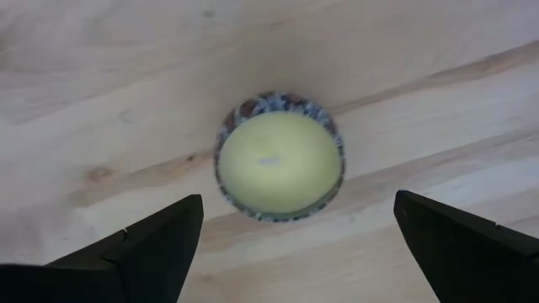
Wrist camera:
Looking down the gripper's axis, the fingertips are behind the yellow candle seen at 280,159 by 0.9 inches.
